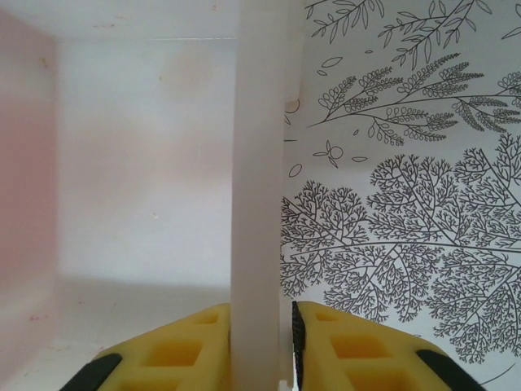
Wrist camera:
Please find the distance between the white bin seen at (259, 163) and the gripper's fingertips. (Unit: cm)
About 5.0 cm.

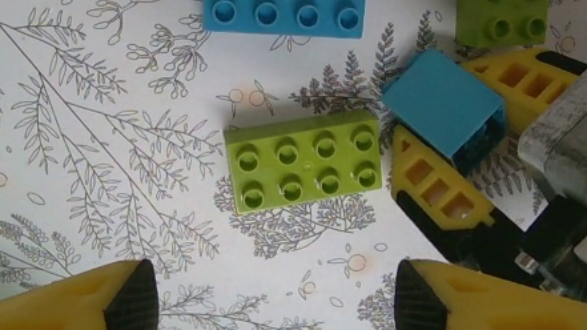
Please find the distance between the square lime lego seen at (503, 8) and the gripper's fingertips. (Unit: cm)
About 16.9 cm.

